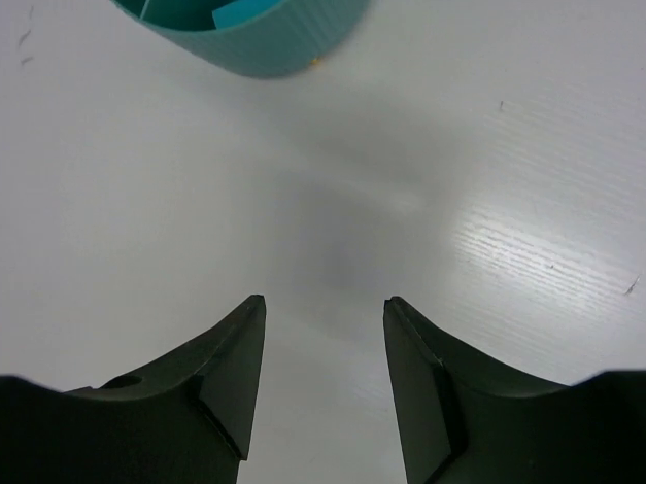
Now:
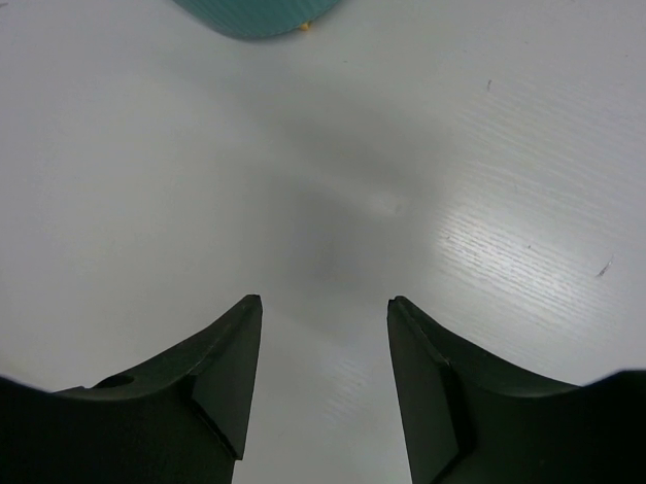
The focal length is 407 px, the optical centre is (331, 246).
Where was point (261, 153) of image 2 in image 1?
[280, 184]
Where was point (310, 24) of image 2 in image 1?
[319, 58]
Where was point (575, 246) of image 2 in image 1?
[598, 262]
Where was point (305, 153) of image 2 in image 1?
[323, 182]
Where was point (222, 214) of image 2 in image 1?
[245, 244]
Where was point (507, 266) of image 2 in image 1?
[529, 284]
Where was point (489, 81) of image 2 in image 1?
[502, 102]
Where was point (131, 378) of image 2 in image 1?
on the gripper
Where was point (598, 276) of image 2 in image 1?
[623, 291]
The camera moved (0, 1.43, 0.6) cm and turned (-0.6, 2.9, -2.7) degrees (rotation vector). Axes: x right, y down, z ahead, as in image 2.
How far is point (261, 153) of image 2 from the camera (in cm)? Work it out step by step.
Same point in image 1: (280, 184)
Lens distortion: small
Corrected for the turn = (280, 184) rotated by (0.6, -2.9, 2.7) degrees = (262, 176)
Shift in y = 176 - 153 = 23 px
Pixels from centre = 176 - 246 = -70 px
Depth = (focal length * move down - pixels from centre * move ahead) / shift = (407 * 1.43 - (-70) * 0.6) / 23 = (582.01 - (-42)) / 23 = 624.01 / 23 = 27.1 cm
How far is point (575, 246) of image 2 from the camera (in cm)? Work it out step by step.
Same point in image 1: (598, 262)
Lens distortion: small
Corrected for the turn = (598, 262) rotated by (0.6, -2.9, 2.7) degrees = (568, 269)
Shift in y = 269 - 246 = 23 px
Pixels from centre = 269 - 246 = 23 px
Depth = (focal length * move down - pixels from centre * move ahead) / shift = (407 * 1.43 - 23 * 0.6) / 23 = (582.01 - 13.8) / 23 = 568.21 / 23 = 24.7 cm
